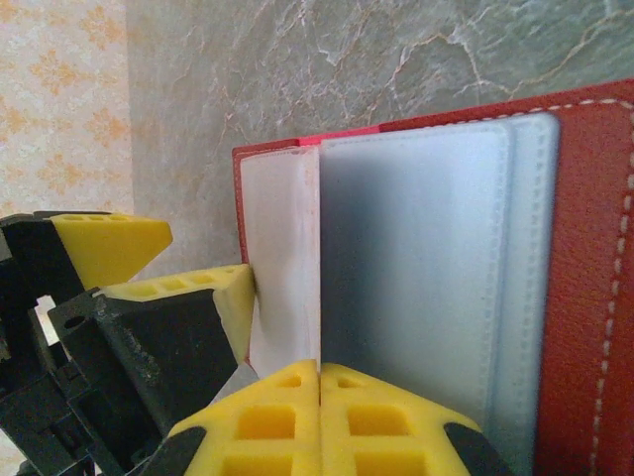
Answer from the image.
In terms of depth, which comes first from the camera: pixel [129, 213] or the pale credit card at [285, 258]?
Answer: The pale credit card at [285, 258], by the look of it.
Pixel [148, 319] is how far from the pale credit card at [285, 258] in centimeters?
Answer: 4.8 centimetres or so.
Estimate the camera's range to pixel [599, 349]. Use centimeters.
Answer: 5.9 centimetres or so.
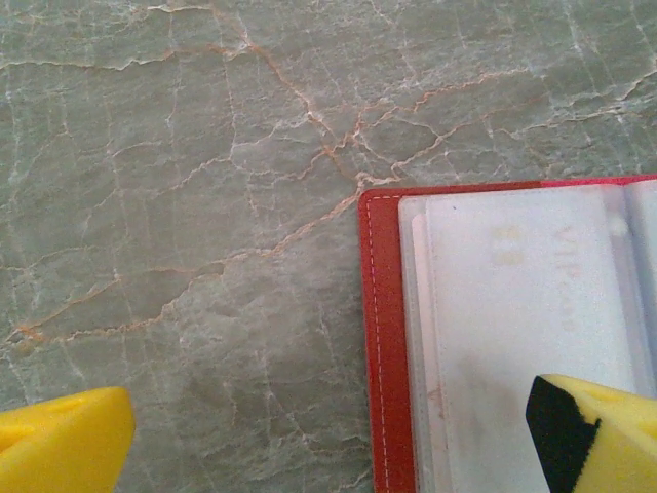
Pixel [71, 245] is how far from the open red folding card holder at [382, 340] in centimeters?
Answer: 11.1 centimetres or so.
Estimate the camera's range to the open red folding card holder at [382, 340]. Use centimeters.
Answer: 12.8 centimetres or so.
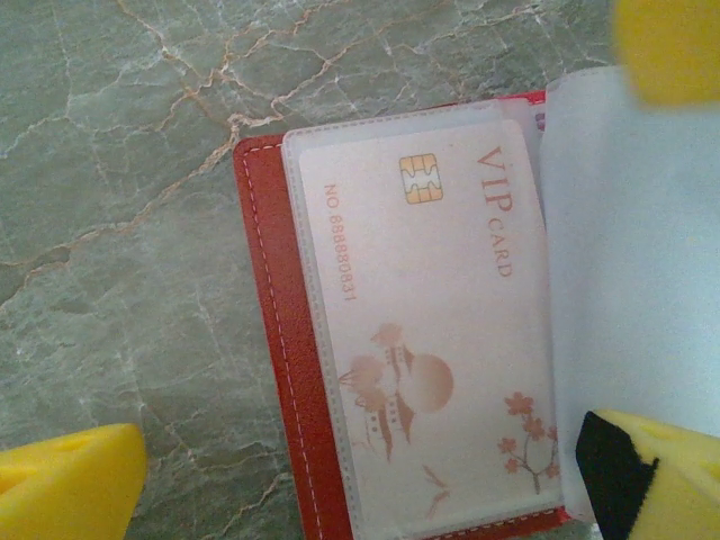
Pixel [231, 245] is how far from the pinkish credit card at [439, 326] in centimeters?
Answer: 5.6 centimetres or so.
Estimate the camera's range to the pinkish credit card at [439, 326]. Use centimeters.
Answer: 10.8 centimetres or so.
